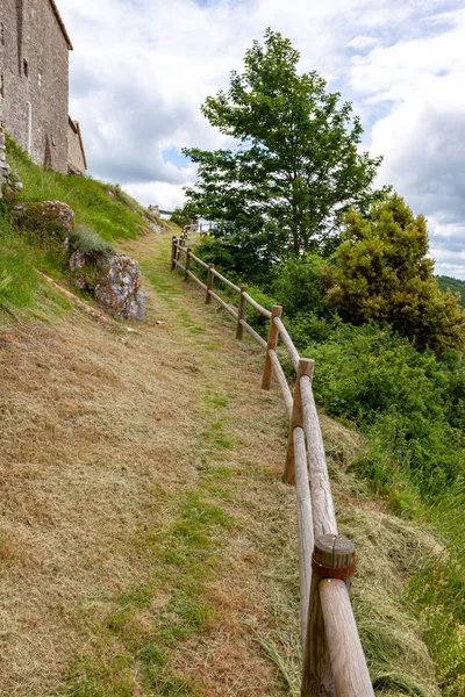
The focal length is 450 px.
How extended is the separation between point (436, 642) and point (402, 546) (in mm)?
848

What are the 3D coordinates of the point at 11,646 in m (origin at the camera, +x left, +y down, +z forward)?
(1.03, 1.39, 2.08)

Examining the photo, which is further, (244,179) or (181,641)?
(244,179)

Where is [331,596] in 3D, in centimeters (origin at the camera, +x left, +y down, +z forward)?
(-30, 75, 134)

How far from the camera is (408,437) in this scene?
5340 millimetres

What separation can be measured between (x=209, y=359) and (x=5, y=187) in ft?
13.5

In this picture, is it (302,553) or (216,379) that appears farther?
(216,379)

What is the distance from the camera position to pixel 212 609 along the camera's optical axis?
2463 mm

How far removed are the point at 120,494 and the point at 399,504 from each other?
231 centimetres

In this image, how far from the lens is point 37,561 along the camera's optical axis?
2537mm

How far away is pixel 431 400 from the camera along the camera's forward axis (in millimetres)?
6082

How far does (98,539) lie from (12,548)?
49 centimetres

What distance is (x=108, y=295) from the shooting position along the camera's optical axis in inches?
289

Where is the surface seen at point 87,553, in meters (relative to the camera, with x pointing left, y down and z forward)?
(0.87, 1.24, 2.68)

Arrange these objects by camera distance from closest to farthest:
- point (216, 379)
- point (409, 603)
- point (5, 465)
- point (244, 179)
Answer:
point (409, 603) < point (5, 465) < point (216, 379) < point (244, 179)

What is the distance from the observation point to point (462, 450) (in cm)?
520

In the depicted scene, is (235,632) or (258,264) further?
(258,264)

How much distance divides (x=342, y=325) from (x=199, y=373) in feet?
10.5

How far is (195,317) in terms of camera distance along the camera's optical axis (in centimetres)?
959

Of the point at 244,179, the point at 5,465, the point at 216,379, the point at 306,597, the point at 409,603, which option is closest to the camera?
the point at 306,597

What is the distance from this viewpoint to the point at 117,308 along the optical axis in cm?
747

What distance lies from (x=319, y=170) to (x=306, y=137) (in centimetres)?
90

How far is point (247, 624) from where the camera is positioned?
2.42 m
